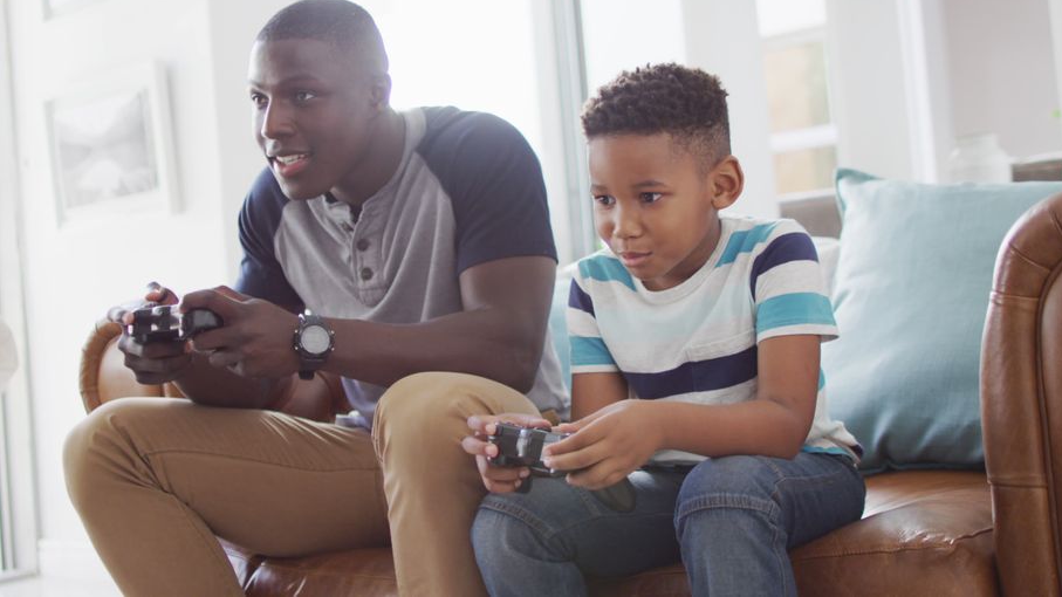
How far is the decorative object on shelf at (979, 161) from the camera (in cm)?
260.9
